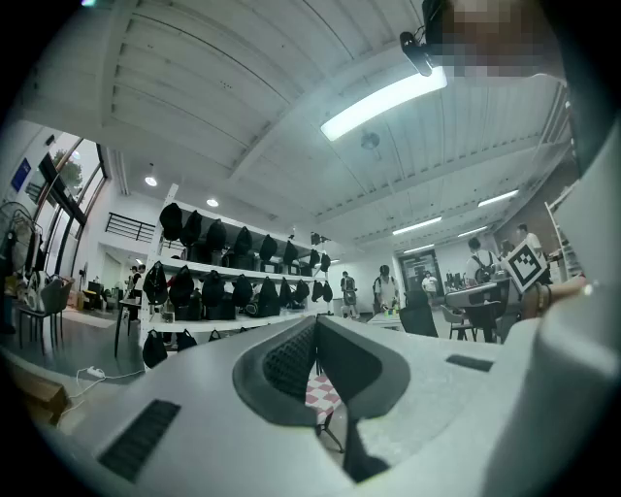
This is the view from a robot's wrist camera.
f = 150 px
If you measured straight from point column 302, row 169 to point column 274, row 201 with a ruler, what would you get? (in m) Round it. around 0.8 m
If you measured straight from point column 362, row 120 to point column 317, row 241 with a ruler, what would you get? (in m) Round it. around 4.3 m
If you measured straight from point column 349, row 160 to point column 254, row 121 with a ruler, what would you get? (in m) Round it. around 1.3 m
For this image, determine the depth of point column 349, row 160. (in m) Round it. around 1.8 m
